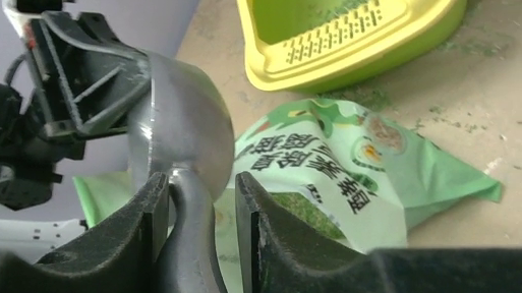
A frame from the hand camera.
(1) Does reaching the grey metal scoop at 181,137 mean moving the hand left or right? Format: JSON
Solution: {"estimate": "left"}
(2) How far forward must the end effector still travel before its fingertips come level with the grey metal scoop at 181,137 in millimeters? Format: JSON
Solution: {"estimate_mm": 43}
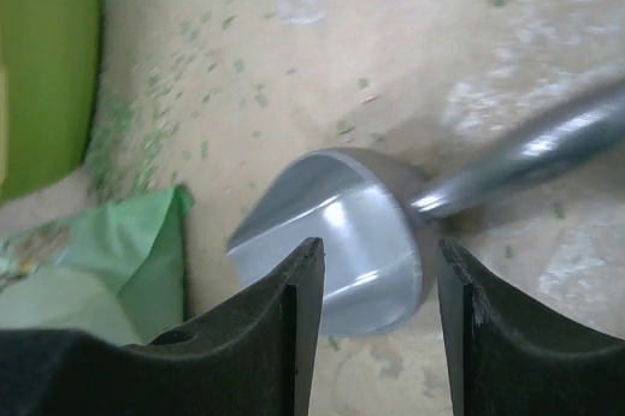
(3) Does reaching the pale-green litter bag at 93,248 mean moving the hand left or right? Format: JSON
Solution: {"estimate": "left"}
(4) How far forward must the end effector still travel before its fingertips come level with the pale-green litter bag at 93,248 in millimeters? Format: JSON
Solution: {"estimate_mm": 96}
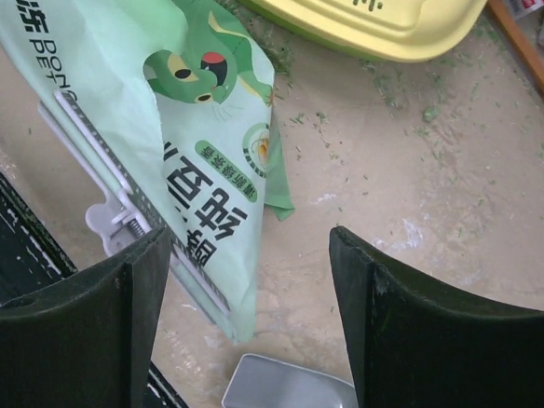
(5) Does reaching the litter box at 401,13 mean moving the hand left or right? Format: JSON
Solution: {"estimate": "right"}
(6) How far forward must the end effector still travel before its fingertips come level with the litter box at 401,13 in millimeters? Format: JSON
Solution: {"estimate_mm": 207}
